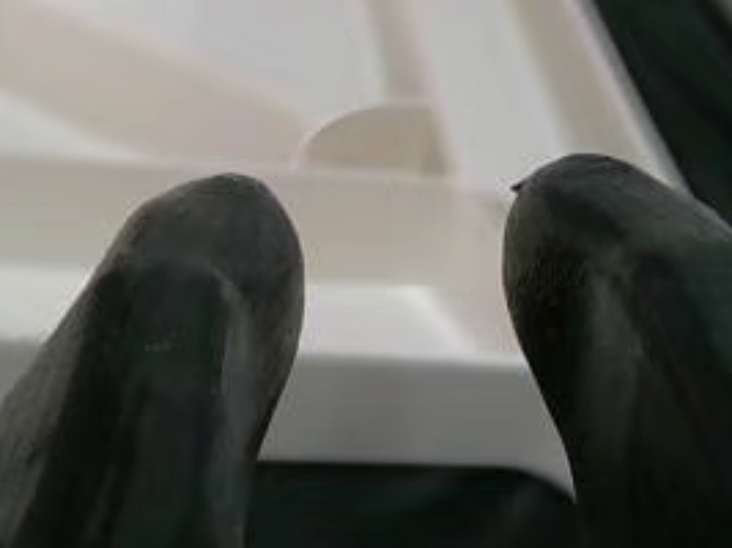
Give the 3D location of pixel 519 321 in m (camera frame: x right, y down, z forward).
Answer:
(0.013, 0.004, 0.097)

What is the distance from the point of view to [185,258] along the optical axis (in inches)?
2.96

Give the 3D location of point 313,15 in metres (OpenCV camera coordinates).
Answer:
(-0.015, -0.074, 0.313)

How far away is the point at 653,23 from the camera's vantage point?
354 millimetres

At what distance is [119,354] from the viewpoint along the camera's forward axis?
65mm

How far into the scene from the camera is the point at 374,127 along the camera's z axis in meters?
0.252

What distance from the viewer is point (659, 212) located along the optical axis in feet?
0.271

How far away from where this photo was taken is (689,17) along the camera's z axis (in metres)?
0.360

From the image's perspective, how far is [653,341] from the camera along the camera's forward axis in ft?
0.233

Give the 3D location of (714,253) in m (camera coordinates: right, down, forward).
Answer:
(0.024, -0.002, 0.076)

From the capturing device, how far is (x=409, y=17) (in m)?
0.303

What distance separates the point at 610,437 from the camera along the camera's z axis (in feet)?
0.258
